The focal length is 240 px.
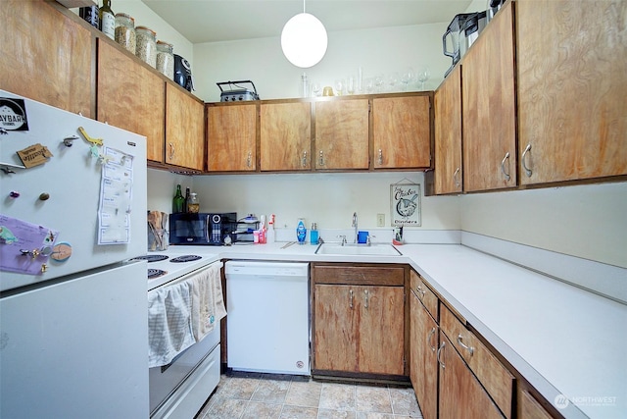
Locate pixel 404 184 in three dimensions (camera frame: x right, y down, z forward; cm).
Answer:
(83, -22, 223)

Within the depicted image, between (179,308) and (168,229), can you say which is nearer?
(179,308)

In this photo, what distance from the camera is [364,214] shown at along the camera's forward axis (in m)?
2.26

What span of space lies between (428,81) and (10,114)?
253cm

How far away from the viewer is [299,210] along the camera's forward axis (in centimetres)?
233

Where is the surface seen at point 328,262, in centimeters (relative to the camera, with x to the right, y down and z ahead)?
(11, 37, 171)

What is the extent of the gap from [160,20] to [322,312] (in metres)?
2.70

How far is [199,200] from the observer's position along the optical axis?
2453 millimetres

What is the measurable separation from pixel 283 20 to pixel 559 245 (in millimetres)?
2492

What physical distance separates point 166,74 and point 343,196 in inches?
64.7

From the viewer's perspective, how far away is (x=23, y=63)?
908 millimetres

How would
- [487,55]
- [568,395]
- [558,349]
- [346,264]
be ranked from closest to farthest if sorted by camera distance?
[568,395] → [558,349] → [487,55] → [346,264]

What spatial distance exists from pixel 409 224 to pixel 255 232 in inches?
55.3

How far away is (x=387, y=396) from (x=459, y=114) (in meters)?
1.85

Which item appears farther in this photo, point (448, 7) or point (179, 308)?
point (448, 7)

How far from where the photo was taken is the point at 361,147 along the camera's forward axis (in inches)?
77.9

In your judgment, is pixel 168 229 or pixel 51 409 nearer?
pixel 51 409

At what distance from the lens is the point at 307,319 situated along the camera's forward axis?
1706 mm

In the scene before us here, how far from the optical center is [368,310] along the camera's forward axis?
166 cm

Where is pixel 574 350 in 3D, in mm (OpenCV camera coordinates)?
(637, 344, 595)

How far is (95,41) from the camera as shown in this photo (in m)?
1.19

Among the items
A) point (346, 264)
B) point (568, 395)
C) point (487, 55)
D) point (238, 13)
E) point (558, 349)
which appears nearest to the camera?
point (568, 395)

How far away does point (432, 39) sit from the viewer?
217 cm
